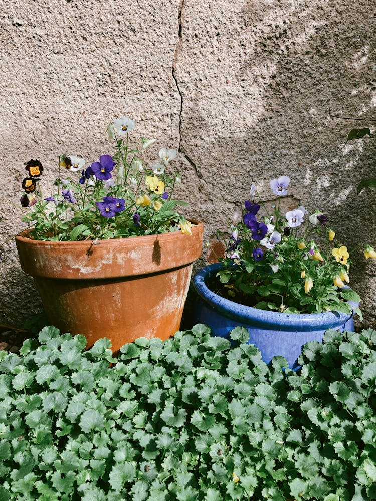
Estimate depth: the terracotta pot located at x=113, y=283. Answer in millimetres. 622mm.
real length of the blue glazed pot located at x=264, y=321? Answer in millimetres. 219mm.
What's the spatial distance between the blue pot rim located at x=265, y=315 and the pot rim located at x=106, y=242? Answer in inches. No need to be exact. 9in.
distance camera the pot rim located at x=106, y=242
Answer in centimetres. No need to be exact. 60cm.
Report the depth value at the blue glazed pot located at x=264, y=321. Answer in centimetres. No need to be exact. 63cm.
